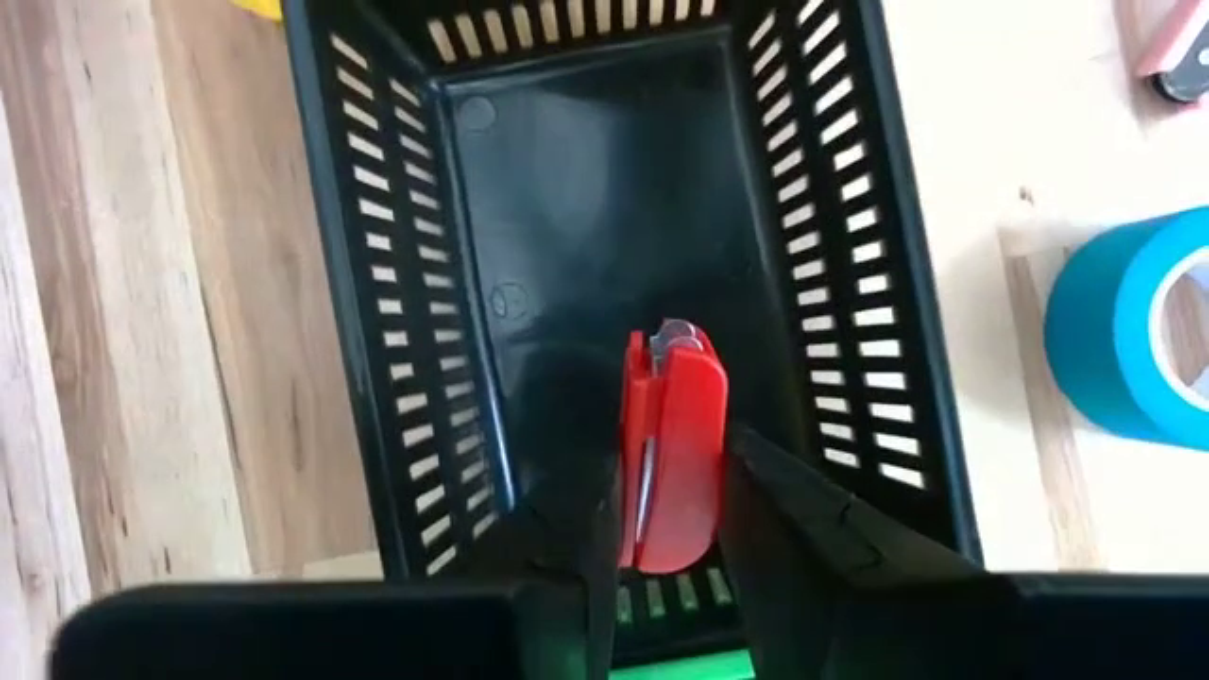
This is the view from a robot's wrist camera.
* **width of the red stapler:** 1.5 centimetres
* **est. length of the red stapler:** 4.1 centimetres
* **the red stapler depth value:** 9.0 centimetres
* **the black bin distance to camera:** 16.8 centimetres
